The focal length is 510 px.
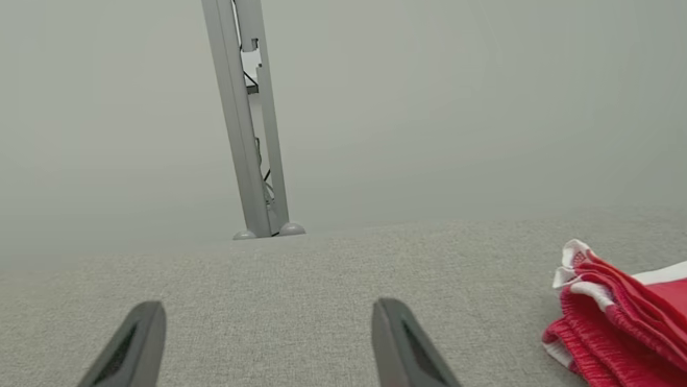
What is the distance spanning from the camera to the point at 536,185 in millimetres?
780

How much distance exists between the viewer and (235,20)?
0.679m

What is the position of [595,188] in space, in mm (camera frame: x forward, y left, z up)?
(786, -346, 4)

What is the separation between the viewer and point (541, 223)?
45.8 centimetres

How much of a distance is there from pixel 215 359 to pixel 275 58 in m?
0.490

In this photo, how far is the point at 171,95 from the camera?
2.280 ft

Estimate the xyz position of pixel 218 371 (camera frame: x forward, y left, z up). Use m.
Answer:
(0.280, 0.072, -0.102)

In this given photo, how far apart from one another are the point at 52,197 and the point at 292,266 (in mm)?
521

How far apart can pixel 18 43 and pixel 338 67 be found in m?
0.426

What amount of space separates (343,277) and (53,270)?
0.267 metres

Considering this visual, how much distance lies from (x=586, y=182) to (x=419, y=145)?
240mm

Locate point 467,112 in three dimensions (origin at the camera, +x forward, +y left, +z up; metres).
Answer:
(0.736, -0.158, 0.105)

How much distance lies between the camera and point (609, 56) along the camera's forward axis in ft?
2.365

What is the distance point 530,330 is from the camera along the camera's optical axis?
0.309 meters

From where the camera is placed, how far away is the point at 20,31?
25.53 inches

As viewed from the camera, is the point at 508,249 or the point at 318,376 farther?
the point at 508,249

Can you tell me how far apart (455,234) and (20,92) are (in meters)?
0.610

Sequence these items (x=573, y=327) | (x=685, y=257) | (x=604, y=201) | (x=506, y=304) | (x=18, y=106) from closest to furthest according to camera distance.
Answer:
(x=573, y=327) < (x=506, y=304) < (x=685, y=257) < (x=18, y=106) < (x=604, y=201)

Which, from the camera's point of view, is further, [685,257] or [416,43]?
[416,43]

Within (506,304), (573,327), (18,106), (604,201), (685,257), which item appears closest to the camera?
(573,327)

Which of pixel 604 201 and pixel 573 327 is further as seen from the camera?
pixel 604 201

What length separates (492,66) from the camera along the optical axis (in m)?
0.717

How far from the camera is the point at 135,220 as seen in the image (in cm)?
75.3
